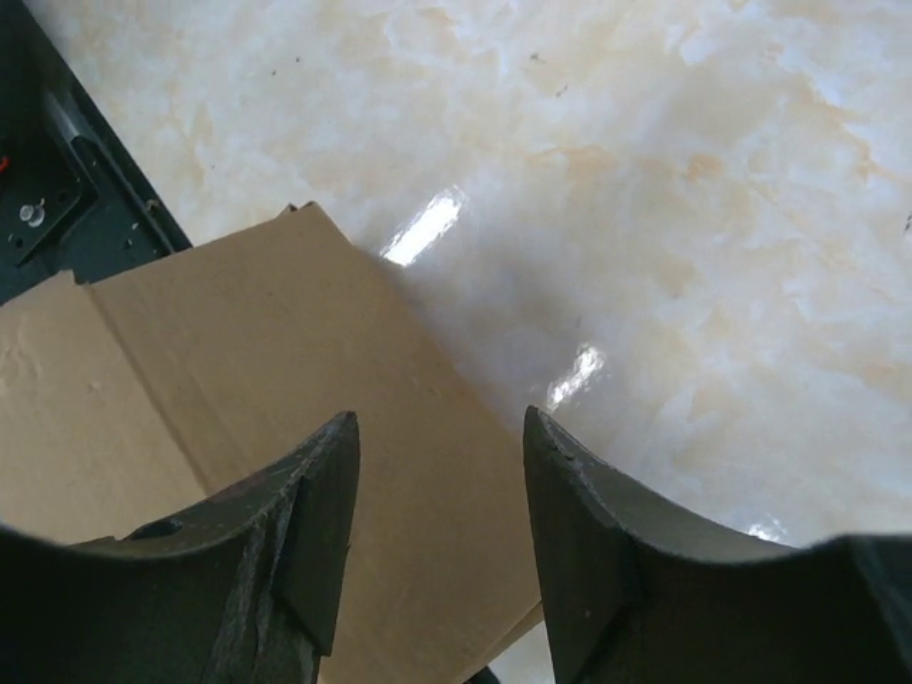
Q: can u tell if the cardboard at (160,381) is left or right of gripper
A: left
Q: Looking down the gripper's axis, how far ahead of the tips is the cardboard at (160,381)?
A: 2.4 cm
